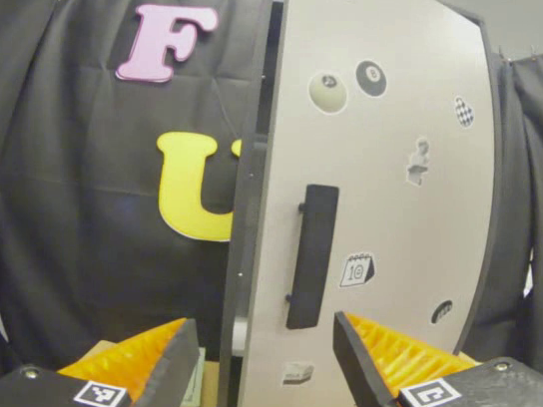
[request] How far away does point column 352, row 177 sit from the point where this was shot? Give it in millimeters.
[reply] Depth: 309 mm.
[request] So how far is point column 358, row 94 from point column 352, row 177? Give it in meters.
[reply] 0.098 m
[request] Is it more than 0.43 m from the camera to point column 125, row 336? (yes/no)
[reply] Yes.
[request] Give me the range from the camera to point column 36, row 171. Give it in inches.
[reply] Close to 33.7 in.
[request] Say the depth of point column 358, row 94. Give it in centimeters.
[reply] 30.3 cm.
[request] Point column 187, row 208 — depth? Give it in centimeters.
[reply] Its depth is about 92.4 cm.
